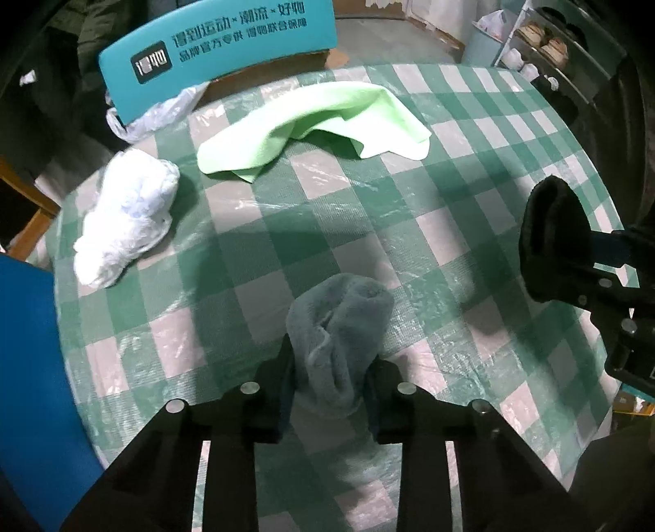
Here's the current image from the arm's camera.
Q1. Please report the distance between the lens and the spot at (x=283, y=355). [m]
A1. About 0.097 m.

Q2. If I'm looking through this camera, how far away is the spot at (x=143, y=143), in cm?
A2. The camera is 13.5 cm from the spot at (x=143, y=143).

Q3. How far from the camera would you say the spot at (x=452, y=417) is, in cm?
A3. Roughly 6.6 cm from the viewpoint.

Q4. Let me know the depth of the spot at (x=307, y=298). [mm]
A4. Maybe 104 mm.

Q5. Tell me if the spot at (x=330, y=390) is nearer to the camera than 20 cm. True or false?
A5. True.

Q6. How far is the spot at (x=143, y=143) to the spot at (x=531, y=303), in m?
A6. My estimate is 0.322 m.

